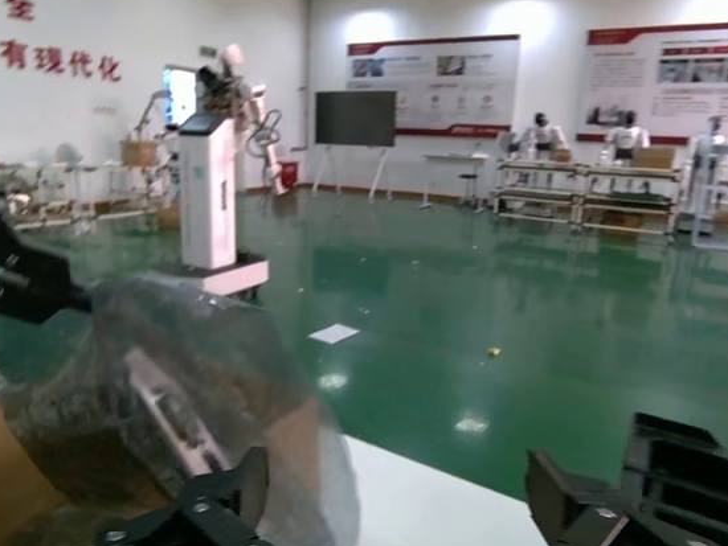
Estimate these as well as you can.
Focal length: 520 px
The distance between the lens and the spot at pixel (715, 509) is 1.4 feet.
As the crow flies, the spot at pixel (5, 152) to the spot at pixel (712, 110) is 25.3 feet.
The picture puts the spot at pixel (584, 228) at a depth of 19.5 feet.
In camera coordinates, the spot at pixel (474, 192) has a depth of 22.2 feet.
